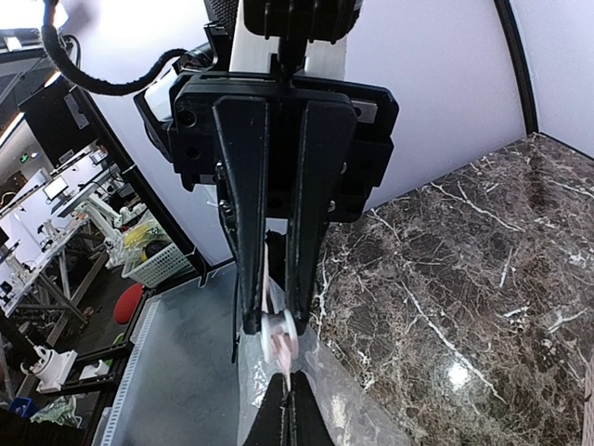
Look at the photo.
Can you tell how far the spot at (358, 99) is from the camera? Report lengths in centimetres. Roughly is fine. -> Its depth is about 13 centimetres.
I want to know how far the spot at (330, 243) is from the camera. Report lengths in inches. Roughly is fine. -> Estimated at 28 inches.
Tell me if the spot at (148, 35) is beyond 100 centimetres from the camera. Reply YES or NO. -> NO.
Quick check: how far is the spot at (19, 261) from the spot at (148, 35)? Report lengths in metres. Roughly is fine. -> It's about 3.24 metres.
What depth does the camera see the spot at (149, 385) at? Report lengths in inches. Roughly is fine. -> The depth is 23 inches.
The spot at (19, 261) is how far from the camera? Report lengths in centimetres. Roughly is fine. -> 248 centimetres or so.
